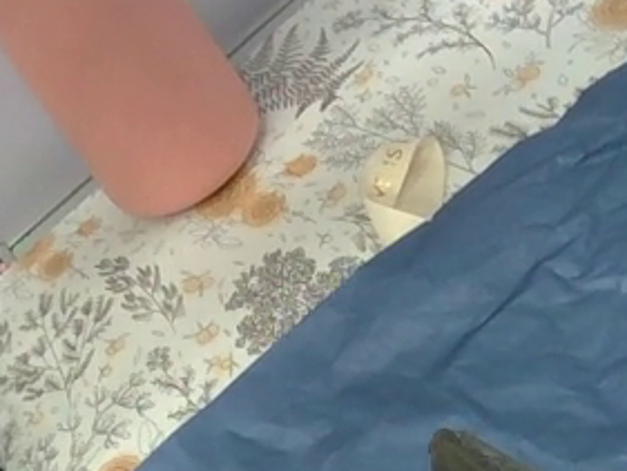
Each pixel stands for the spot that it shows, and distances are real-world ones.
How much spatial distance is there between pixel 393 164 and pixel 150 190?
6.62 inches

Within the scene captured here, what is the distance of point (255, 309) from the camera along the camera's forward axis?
567 millimetres

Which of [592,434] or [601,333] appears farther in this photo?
[601,333]

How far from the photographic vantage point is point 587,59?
588 millimetres

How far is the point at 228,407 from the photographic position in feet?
1.635

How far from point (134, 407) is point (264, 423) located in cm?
10.5

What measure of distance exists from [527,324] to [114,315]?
0.275m

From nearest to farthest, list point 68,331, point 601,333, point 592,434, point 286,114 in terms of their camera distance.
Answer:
point 592,434, point 601,333, point 68,331, point 286,114

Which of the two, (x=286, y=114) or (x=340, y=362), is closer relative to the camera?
(x=340, y=362)

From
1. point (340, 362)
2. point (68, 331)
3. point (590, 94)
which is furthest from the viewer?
point (68, 331)

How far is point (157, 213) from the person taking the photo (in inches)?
25.82

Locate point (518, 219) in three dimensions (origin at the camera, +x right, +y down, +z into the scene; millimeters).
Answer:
(100, -7, 502)

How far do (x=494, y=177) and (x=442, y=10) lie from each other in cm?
19.7

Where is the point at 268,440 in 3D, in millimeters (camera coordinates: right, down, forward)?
(-23, 104, 483)

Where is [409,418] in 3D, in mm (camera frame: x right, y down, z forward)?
(44, 87, 462)

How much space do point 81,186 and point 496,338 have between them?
414mm

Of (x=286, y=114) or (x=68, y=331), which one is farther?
(x=286, y=114)

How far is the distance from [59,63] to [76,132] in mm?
54

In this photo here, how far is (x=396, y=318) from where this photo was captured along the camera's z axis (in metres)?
0.498

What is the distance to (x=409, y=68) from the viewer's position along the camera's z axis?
0.658 meters

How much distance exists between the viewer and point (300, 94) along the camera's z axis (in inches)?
27.32

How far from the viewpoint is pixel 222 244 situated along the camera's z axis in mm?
622

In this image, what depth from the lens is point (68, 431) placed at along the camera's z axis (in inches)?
22.31
